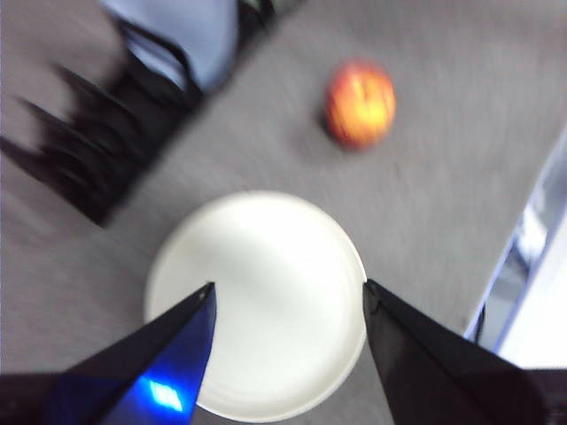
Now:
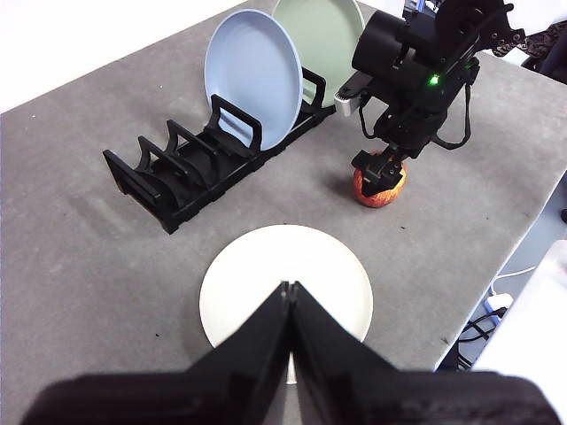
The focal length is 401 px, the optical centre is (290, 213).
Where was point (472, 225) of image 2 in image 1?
[486, 157]
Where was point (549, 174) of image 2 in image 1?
out of view
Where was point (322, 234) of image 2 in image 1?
[295, 200]
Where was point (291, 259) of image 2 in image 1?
[259, 241]
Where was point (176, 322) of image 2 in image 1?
hidden
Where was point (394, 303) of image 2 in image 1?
[394, 279]
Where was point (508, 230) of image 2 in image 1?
[532, 157]
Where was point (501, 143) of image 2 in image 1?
[517, 33]
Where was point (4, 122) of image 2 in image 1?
out of view
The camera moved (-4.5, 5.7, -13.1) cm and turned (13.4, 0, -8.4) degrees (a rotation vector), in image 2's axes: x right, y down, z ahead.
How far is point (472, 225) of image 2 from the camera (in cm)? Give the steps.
In image 1: (486, 157)
Lens distortion: small
Without the rotation = (486, 157) rotated by (-13.4, 0, 8.4) degrees = (486, 280)
Shift in y = 280 − 225 = 55 px
Pixels from centre = 280 − 213 = 67 px
Depth = (focal length × move down − pixels from centre × move ahead) ÷ shift = (401 × 5.7 − 67 × (-13.1)) ÷ 55 = (2285.7 − (-877.7)) ÷ 55 = 3163.4 ÷ 55 = 57.5 cm
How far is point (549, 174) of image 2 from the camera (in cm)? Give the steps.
In image 1: out of view, so can't triangulate
Estimated depth ≈ 63.9 cm
